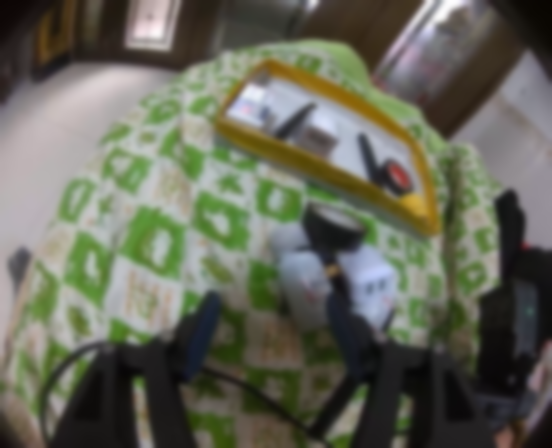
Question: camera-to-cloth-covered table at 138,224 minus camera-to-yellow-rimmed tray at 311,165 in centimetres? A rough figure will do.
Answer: -7cm

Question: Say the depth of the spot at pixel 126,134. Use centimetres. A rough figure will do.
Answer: 15cm

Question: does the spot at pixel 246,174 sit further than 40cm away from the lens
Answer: no

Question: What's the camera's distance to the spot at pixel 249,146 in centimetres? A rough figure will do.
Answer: 18cm

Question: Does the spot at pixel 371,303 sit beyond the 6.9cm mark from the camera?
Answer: yes

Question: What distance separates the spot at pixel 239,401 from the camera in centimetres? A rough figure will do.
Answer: 10cm

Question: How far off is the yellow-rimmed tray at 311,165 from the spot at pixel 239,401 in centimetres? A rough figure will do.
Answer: 20cm

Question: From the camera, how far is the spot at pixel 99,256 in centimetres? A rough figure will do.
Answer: 10cm

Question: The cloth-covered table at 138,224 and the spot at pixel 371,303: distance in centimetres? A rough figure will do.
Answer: 18cm

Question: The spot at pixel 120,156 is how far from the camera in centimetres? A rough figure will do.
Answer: 13cm

